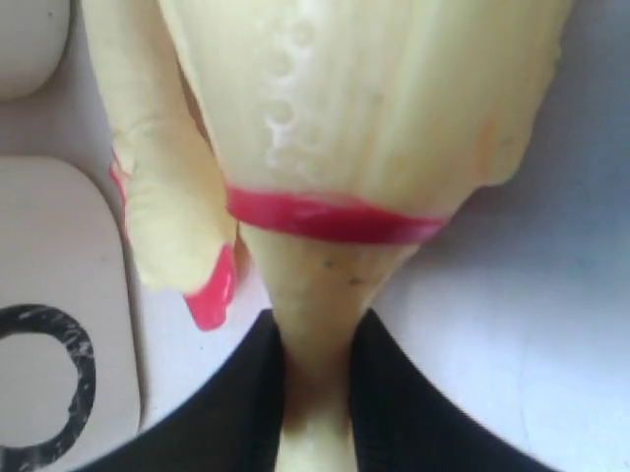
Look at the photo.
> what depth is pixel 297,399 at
Approx. 0.101 m.
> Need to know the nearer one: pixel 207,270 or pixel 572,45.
Pixel 572,45.
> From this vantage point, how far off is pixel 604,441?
Approx. 0.118 m.
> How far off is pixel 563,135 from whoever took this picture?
Approx. 0.113 m.
